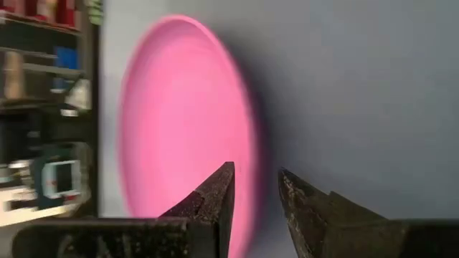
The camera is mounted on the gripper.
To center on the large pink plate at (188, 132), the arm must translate left.
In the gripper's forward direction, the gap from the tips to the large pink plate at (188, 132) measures 82 millimeters.
